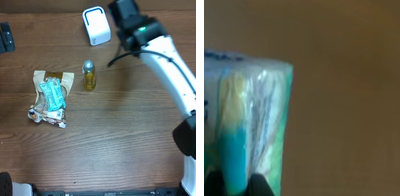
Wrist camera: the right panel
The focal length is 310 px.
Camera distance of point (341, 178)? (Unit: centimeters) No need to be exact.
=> ~40cm
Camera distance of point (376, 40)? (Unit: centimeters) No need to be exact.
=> ~46cm
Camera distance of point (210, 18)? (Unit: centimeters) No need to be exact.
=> ~31cm
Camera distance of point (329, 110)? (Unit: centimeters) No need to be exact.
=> ~40cm
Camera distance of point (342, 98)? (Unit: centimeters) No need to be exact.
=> ~41cm
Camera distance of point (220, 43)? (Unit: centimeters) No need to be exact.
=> ~32cm
